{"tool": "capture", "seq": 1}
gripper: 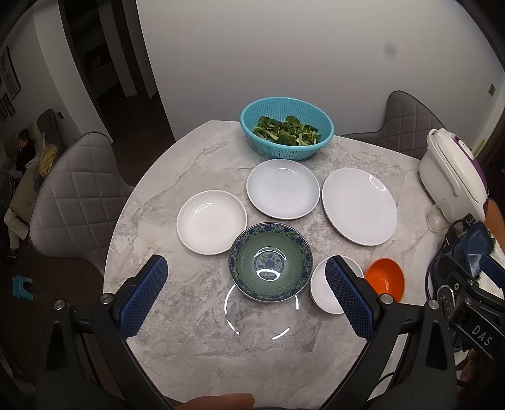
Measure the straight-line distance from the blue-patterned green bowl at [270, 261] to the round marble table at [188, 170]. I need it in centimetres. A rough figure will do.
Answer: about 32 cm
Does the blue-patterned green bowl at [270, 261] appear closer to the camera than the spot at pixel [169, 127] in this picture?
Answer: yes
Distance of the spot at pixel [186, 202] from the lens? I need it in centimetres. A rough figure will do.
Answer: about 46 cm
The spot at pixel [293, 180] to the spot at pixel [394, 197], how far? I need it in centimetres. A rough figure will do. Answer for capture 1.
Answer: about 32 cm
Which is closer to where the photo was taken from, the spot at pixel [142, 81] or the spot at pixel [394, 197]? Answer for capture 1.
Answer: the spot at pixel [394, 197]
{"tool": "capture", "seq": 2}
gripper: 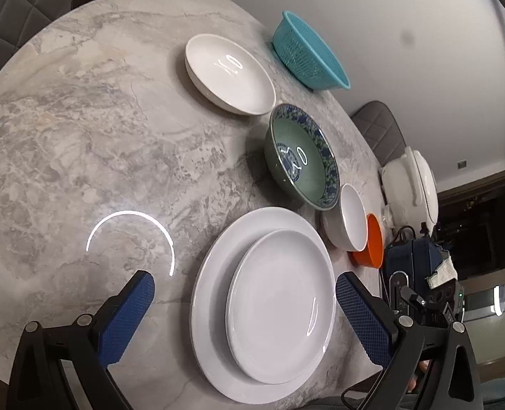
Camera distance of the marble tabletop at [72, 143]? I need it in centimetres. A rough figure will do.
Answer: about 13 cm
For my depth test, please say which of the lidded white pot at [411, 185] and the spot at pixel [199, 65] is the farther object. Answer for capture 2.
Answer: the lidded white pot at [411, 185]
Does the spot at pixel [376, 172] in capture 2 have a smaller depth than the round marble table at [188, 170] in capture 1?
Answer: no
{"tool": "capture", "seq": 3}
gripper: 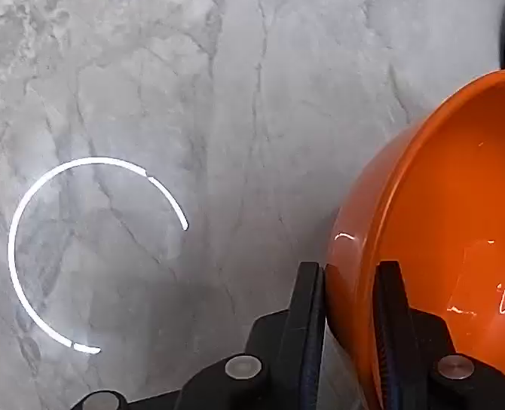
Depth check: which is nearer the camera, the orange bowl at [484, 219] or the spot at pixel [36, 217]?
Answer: the orange bowl at [484, 219]
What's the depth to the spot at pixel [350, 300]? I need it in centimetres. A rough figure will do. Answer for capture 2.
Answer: about 9 cm
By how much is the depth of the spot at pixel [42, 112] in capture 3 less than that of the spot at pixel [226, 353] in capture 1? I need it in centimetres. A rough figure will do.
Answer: 7 cm
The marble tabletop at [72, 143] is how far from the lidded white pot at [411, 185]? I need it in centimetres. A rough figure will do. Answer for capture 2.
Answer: about 82 cm
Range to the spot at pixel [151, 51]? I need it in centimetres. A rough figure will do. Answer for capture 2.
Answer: about 21 cm
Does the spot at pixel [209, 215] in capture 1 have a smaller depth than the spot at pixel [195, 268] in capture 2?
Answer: no
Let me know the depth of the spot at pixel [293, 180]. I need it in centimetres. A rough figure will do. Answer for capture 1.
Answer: about 49 cm
